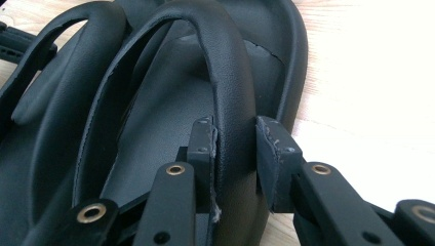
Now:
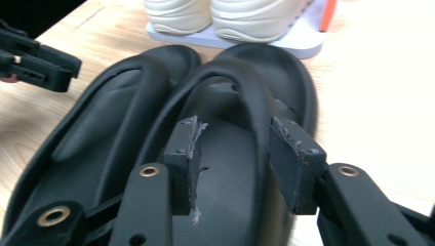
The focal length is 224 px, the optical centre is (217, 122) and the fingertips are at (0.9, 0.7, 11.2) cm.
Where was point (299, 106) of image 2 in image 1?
[283, 52]
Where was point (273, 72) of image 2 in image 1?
[255, 12]
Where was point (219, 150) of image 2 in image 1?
[190, 112]
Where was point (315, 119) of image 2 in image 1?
[305, 64]
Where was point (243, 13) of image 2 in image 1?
out of view
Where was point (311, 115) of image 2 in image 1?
[298, 62]
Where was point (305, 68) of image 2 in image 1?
[294, 4]
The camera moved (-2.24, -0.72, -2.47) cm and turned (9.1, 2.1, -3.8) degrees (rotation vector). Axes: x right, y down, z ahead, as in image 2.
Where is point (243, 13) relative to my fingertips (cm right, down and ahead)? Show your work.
Same point in image 1: out of view, so can't triangulate
Depth ≈ 21.2 cm
Right of the camera = (x - centre x) · depth / focal length = (243 - 217) · 21.2 / 224 = 2.5 cm
Down from the camera = (y - centre y) · depth / focal length = (13 - 122) · 21.2 / 224 = -10.3 cm
From the fingertips = (right, down, depth) - fingertips = (2.5, -10.3, 21.2) - (0.9, 0.7, 11.2) = (1.6, -11.0, 10.0) cm
Would closing now pinch that exact spot? no
